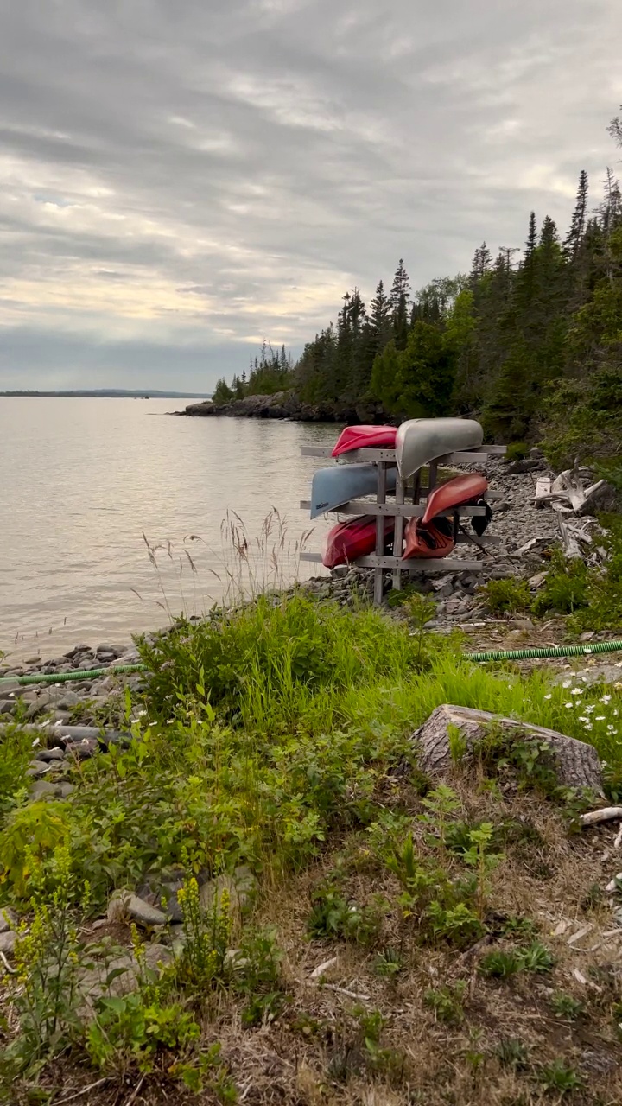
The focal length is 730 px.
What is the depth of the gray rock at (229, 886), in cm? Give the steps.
Endpoints: (200, 903), (254, 879)
True span: about 25.8 cm
Span in the image = sqrt((254 - 200)^2 + (903 - 879)^2) = 59 px
Depth = focal length * true span / span in the image = 730 * 25.8 / 59 = 319.2 cm
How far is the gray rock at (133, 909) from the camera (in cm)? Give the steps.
Endpoints: (107, 908), (167, 918)
True span: about 25.7 cm
Span in the image = sqrt((167 - 107)^2 + (918 - 908)^2) = 61 px
Depth = focal length * true span / span in the image = 730 * 25.7 / 61 = 307.6 cm
